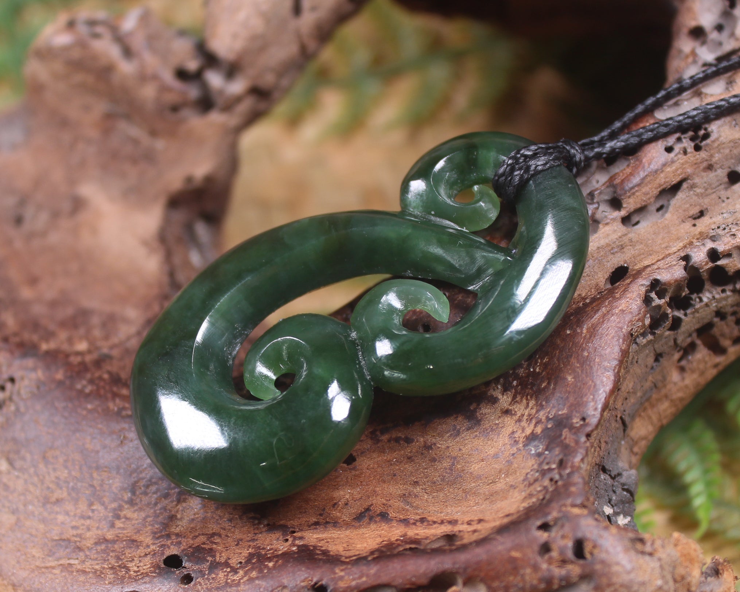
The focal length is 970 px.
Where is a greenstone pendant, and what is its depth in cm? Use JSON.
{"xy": [375, 332], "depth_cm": 8.9}
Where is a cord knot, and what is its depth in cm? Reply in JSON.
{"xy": [535, 165], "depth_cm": 9.3}
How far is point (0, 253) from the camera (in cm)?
12.3
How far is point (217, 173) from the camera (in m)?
0.127
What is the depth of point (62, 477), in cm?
9.8
